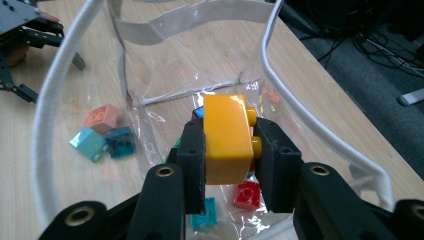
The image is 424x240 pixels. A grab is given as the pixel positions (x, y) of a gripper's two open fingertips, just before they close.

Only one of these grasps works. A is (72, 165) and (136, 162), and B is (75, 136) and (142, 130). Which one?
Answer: B

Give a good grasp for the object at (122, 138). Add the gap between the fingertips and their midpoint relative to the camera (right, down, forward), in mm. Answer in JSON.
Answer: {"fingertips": [[70, 155], [133, 122]], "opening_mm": 90, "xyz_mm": [-151, 25, 304]}

